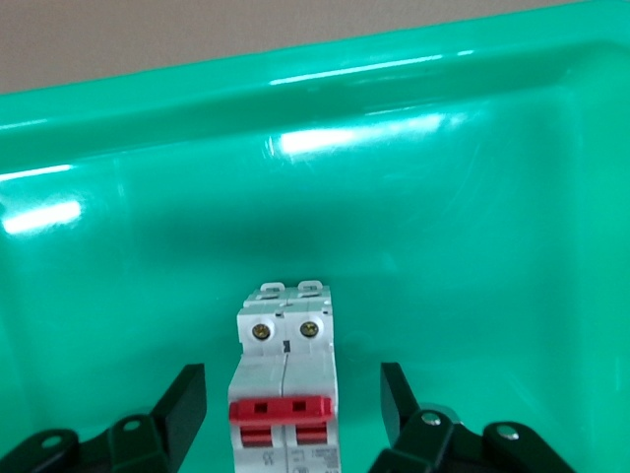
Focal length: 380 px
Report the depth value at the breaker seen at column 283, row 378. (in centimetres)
Close to 13.0 centimetres.
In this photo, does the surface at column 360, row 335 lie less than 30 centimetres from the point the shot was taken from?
Yes.
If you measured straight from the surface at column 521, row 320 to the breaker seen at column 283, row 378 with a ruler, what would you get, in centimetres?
About 12.4 centimetres apart.
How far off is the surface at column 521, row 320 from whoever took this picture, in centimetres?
The camera is 18.4 centimetres from the surface at column 521, row 320.
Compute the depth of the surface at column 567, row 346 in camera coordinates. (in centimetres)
It's roughly 18.5 centimetres from the lens.
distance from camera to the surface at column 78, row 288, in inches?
Roughly 7.2 inches from the viewpoint.
